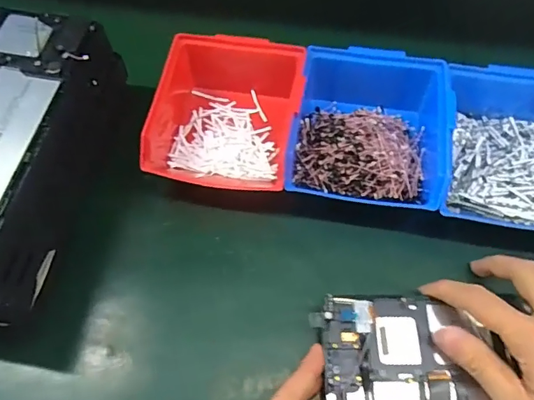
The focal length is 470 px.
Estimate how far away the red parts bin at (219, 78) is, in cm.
42.1
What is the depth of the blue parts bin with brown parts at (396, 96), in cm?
40.8
